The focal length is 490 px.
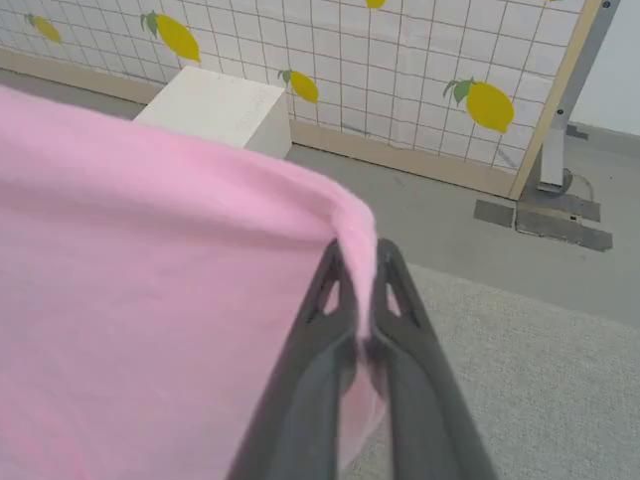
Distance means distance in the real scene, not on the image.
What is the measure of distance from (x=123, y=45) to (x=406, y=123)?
0.592 m

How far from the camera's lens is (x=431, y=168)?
36.11 inches

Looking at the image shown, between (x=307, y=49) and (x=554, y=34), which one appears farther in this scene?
(x=307, y=49)

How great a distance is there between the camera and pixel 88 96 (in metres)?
1.115

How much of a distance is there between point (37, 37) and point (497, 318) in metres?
1.123

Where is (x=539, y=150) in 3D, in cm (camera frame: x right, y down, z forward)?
(39.8, -16.1, 86.2)

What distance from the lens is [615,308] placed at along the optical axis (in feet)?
2.494

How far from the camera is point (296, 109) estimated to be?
3.077 ft

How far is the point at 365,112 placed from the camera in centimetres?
87.9

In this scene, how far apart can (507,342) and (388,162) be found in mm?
624

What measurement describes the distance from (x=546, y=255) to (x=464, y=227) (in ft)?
0.474

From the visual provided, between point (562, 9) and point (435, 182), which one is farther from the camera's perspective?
point (435, 182)

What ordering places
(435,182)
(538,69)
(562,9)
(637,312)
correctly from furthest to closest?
1. (435,182)
2. (637,312)
3. (538,69)
4. (562,9)

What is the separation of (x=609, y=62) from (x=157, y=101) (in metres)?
0.807

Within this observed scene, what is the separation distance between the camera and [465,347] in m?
0.371

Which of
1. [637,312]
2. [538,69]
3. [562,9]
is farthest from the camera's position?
[637,312]

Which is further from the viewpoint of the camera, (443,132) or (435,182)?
(435,182)

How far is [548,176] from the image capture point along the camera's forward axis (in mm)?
834

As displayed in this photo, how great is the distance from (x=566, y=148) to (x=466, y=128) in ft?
0.970

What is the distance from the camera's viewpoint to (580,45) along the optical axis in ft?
2.083

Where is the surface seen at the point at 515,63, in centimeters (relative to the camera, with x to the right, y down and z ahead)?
(28.8, -25.9, 69.2)

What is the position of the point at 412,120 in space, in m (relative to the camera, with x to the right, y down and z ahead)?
(0.166, -0.210, 0.850)

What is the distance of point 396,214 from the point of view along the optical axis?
0.906 m
